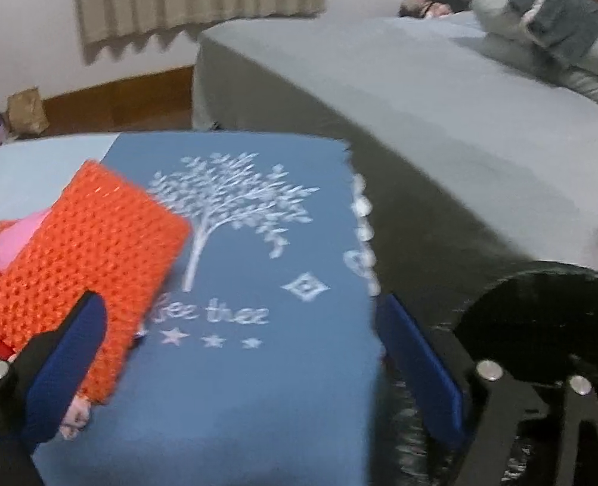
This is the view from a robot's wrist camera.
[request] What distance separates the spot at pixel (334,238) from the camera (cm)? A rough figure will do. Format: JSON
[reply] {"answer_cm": 34}
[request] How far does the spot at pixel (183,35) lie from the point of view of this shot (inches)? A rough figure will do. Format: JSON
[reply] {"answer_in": 73}
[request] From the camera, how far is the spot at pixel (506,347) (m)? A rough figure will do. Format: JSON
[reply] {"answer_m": 0.29}
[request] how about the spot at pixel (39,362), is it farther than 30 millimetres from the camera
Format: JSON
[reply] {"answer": true}
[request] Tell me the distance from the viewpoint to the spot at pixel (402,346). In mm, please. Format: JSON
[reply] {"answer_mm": 98}
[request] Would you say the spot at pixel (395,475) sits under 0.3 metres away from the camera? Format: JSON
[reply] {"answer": true}
